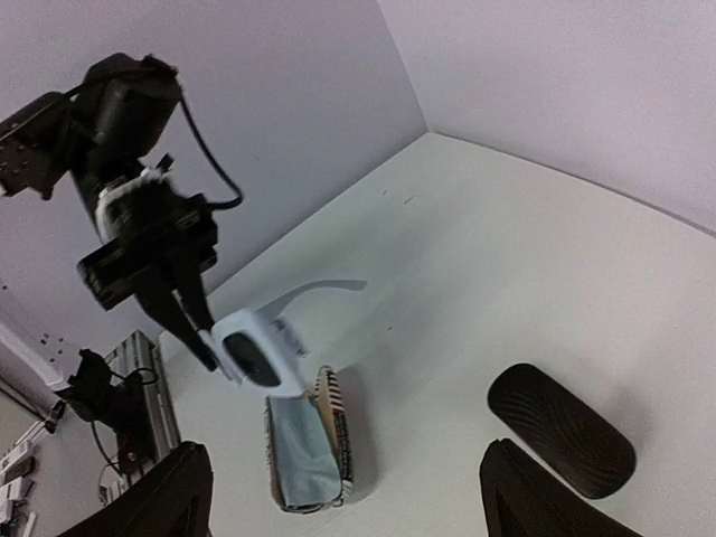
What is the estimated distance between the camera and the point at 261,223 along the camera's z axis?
71.6cm

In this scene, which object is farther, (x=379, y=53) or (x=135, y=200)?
(x=379, y=53)

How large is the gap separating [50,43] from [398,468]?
2.424ft

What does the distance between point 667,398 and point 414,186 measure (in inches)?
20.64

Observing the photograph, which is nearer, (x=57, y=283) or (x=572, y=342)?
(x=572, y=342)

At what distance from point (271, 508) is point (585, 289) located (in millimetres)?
437

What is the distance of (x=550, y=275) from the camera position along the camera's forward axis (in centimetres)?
42.6

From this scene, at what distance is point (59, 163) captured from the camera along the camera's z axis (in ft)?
0.75

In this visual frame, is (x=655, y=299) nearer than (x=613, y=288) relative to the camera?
Yes

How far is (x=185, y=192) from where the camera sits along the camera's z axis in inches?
24.20

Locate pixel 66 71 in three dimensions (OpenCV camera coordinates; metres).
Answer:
(-0.433, -0.303, 0.422)

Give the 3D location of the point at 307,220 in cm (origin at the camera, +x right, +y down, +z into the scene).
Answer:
(-8.3, -9.4, 73.5)

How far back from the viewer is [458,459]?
33.2 cm

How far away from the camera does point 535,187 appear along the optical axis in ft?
1.77

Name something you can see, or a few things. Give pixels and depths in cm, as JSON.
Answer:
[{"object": "light-blue cloth", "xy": [297, 448], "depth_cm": 38.1}]

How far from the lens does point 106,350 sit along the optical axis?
650mm

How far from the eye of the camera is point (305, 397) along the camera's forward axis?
0.44 m

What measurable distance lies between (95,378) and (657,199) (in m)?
0.85
